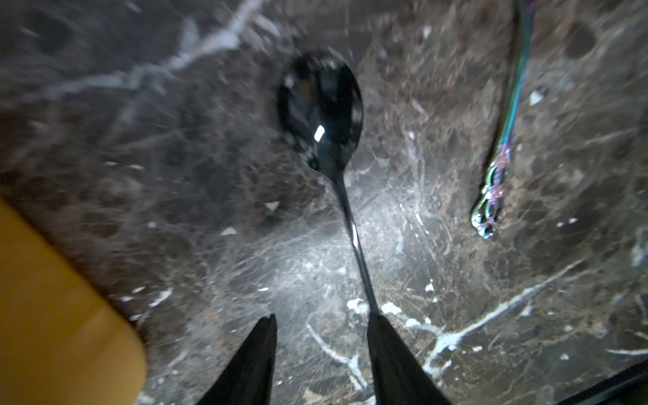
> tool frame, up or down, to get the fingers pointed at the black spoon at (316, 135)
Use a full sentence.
For pointing at the black spoon at (316, 135), the required vertical shift in gripper coordinates is up.
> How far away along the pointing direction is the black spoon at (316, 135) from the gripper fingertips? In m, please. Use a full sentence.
The fingertips would draw level with the black spoon at (316, 135) after a forward move of 0.045 m.
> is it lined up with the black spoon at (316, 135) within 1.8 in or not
No
